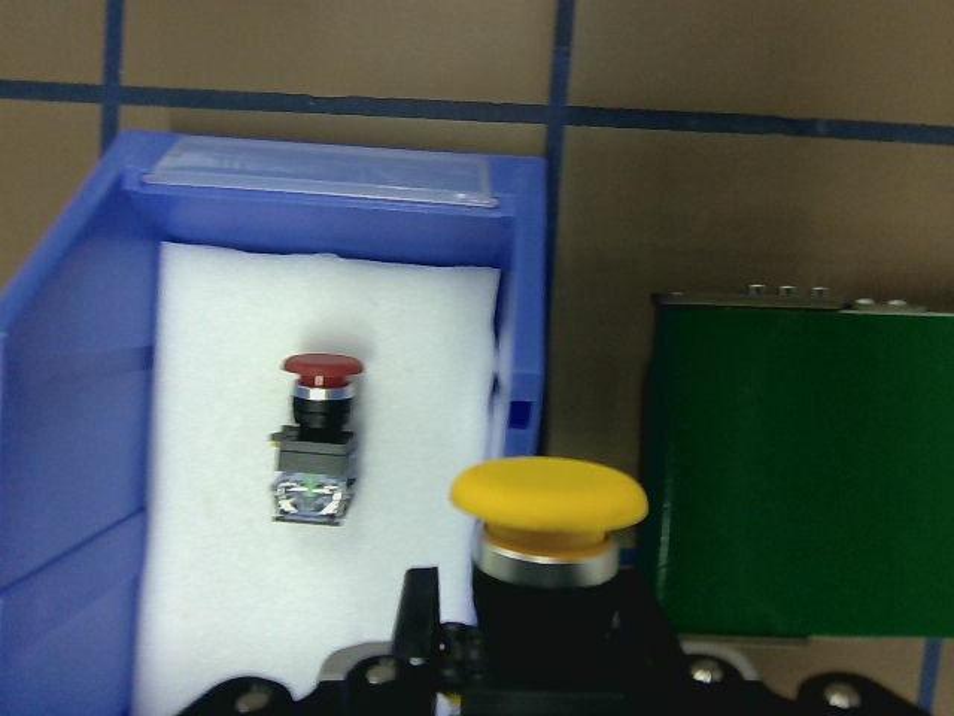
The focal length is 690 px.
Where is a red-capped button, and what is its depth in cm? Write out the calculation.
Pixel: (319, 369)
Endpoints: (286, 370), (362, 370)
Apparent size = 362 - 286 = 76 px
Actual size: about 3.6 cm
Depth = focal length * actual size / apparent size = 690 * 3.6 / 76 = 32.7 cm
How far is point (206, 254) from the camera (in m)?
0.340
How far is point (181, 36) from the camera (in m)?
0.356
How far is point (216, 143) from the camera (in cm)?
31.9
